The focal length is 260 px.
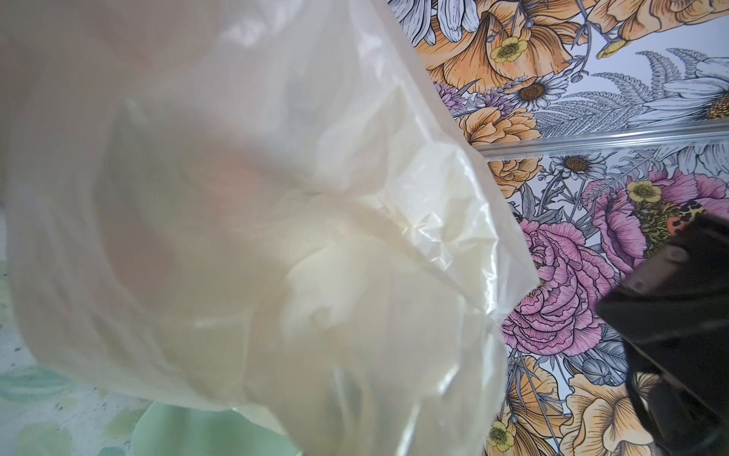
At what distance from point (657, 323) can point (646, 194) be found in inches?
31.95

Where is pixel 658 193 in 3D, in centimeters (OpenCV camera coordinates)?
(75.5, -6.0, 63.5)

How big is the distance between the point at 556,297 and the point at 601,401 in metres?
0.215

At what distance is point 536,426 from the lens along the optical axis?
0.617 meters

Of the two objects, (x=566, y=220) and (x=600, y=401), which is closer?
(x=600, y=401)

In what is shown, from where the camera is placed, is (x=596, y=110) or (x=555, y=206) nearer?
(x=596, y=110)

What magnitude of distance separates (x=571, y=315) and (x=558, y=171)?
14.90 inches

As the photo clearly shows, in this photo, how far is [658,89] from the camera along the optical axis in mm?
562

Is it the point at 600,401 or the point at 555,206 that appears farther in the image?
the point at 555,206

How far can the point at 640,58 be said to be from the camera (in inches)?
20.06

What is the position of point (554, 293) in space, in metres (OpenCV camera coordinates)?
(0.527, 0.182, 0.674)

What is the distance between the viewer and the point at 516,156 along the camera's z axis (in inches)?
31.96

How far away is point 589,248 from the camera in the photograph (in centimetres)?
66.7

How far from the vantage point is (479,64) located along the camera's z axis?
58.0cm

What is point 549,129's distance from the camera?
2.389 ft

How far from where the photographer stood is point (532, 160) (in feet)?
2.604

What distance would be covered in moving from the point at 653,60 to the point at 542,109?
0.192 m

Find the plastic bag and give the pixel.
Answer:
(236, 197)
